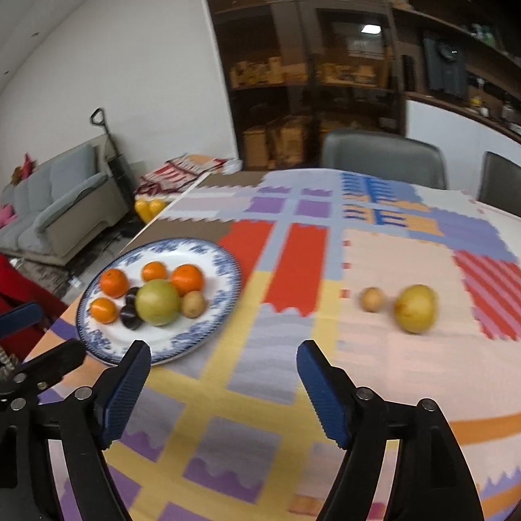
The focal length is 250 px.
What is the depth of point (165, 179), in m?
1.346
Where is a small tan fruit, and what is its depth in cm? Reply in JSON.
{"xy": [372, 299], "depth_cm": 21.7}
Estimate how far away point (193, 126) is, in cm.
145.1
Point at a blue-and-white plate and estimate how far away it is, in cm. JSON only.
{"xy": [220, 321], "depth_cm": 24.2}
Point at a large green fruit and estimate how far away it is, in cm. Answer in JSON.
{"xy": [157, 302], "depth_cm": 24.0}
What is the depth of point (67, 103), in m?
1.545
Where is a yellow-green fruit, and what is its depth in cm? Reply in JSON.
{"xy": [414, 307], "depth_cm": 17.7}
